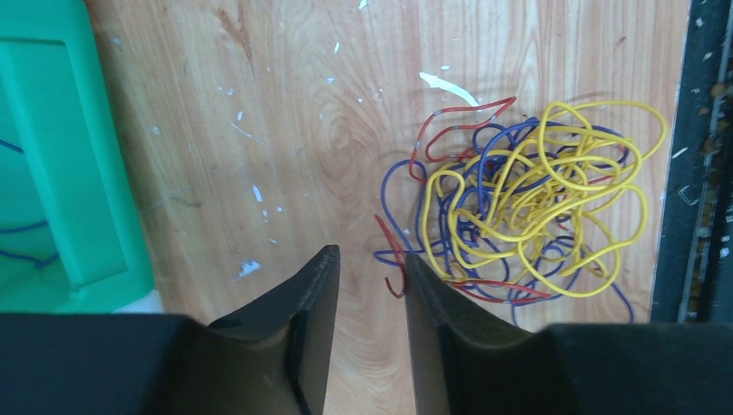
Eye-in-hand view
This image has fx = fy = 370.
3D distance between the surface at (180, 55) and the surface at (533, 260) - 20.3cm.
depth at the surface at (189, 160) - 18.0cm.
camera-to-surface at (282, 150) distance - 18.0cm.
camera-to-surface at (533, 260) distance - 20.4cm.
